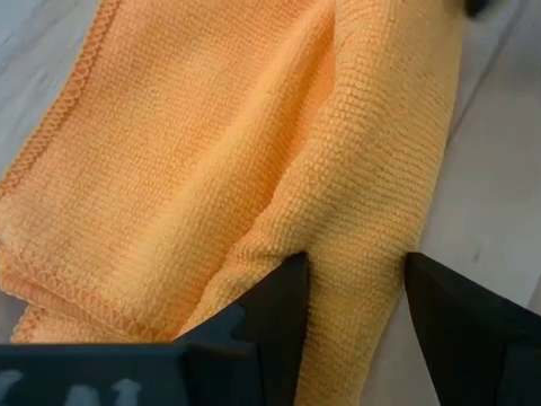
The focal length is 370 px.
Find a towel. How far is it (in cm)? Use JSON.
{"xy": [233, 147], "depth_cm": 10.7}
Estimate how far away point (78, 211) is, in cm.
11.0
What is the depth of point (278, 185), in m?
0.098
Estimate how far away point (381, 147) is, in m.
0.098
